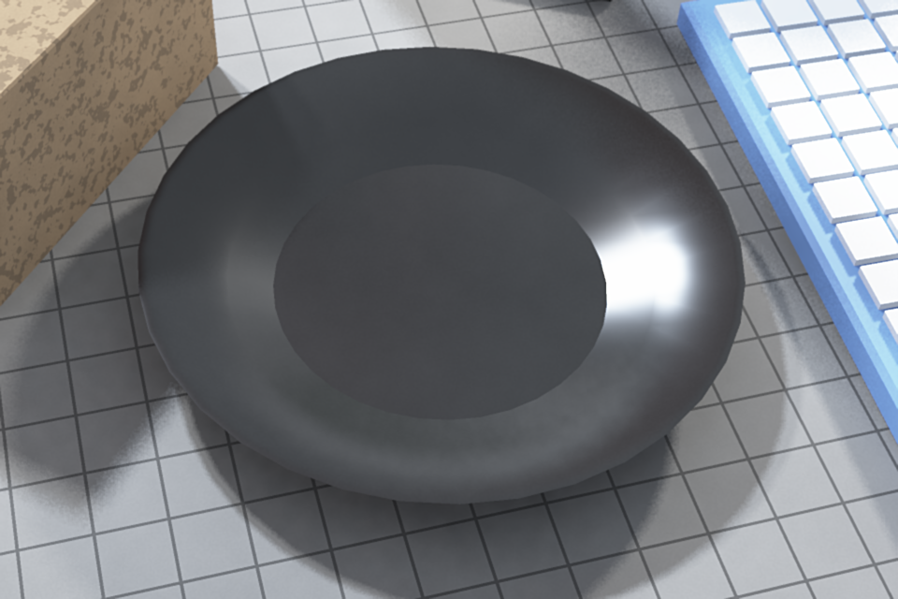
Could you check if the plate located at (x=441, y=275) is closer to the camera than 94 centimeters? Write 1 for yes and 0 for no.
1
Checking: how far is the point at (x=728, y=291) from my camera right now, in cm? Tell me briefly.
Roughly 48.6 centimeters from the viewpoint.
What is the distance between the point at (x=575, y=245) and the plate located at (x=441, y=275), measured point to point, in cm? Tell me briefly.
Straight line: 4.7 centimeters.
